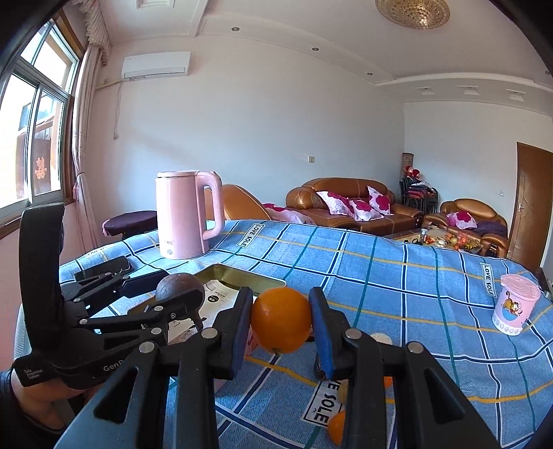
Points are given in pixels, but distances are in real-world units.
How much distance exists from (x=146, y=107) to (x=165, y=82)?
38.2 cm

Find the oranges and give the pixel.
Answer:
(337,427)

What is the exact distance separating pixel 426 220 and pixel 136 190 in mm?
4014

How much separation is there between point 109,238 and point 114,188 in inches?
21.85

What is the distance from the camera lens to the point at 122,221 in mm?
1575

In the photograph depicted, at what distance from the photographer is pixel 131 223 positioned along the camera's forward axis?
1546mm

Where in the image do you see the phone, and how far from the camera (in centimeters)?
(104, 267), 38.1 centimeters

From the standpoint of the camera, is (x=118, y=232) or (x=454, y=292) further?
(x=118, y=232)

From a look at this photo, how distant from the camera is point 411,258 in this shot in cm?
40.0

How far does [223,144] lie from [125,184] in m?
1.224

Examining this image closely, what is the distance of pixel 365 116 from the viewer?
305.9 centimetres

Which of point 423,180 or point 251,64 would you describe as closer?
point 251,64

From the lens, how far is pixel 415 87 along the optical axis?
256.6 centimetres

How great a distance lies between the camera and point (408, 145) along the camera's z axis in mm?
3630

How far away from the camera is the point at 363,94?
291.4 cm

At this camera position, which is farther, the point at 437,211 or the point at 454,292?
the point at 437,211

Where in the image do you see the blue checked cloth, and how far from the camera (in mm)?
(397, 276), 384 mm

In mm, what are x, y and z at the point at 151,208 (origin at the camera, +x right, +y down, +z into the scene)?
(-1437, -335, 2059)

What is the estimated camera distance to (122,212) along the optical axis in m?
1.899

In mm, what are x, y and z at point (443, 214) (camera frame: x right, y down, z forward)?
(2731, -385, 2725)

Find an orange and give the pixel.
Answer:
(280, 319)
